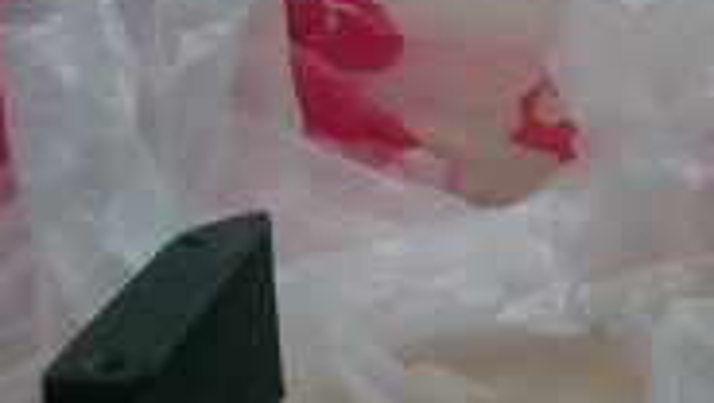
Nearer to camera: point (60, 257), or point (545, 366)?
Point (60, 257).
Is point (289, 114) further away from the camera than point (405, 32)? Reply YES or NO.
NO.
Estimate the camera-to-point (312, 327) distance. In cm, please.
Approximately 18.1 centimeters.
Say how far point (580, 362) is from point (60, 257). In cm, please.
Approximately 11.5 centimeters.
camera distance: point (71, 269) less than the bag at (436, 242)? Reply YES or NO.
YES.
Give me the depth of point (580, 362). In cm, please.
Approximately 19.5 centimeters.
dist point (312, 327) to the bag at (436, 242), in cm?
Approximately 3.7 centimeters.
